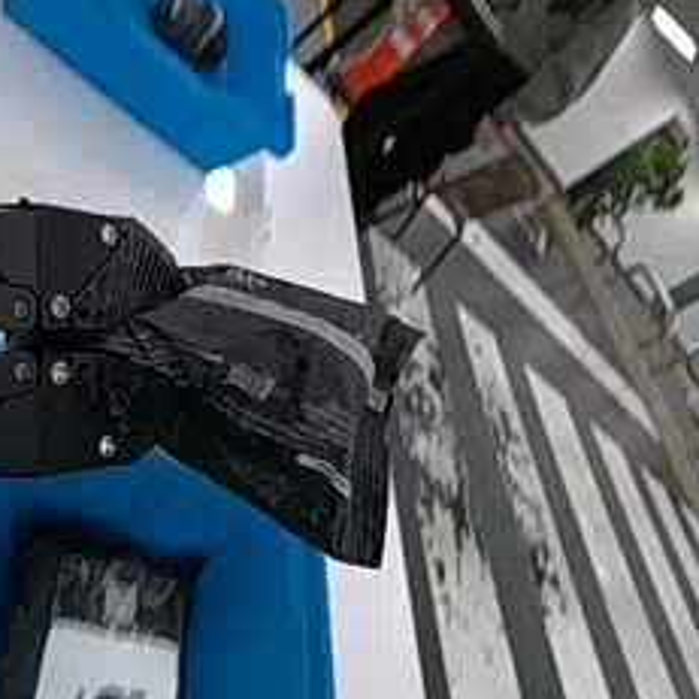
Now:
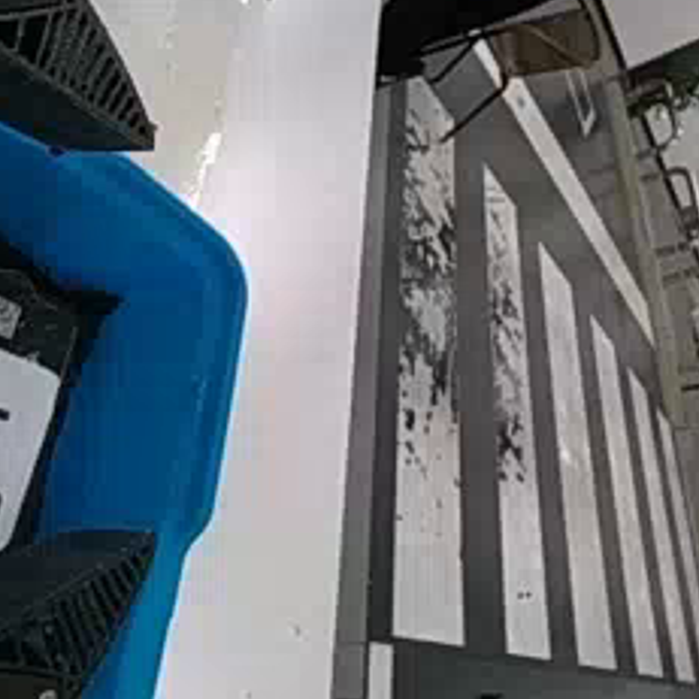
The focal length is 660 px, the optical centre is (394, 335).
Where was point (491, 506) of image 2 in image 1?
[541, 644]
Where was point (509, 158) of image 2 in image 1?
[478, 291]
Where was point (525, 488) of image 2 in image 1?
[570, 618]
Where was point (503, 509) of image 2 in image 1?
[555, 646]
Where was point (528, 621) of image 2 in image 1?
out of view
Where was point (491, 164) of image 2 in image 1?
[463, 301]
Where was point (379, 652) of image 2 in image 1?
out of view
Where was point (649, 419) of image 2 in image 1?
[674, 514]
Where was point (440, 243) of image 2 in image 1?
[431, 386]
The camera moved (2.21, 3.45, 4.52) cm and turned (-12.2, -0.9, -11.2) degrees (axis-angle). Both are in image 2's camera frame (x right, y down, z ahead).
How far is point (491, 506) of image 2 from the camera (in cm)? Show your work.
Match in image 1: (541, 644)
Lens distortion: small
Corrected for the turn = (541, 644) rotated by (12.2, 0.9, 11.2) degrees = (495, 509)
Disparity in x = 495 - 491 = 4 px, too small to triangulate
Depth ≈ 240.4 cm
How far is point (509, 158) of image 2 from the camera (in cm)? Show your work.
Match in image 1: (478, 291)
Lens distortion: small
Corrected for the turn = (478, 291) rotated by (12.2, 0.9, 11.2) degrees = (513, 165)
Disparity in y = 165 - 158 = 7 px, too small to triangulate
Depth ≈ 375.7 cm
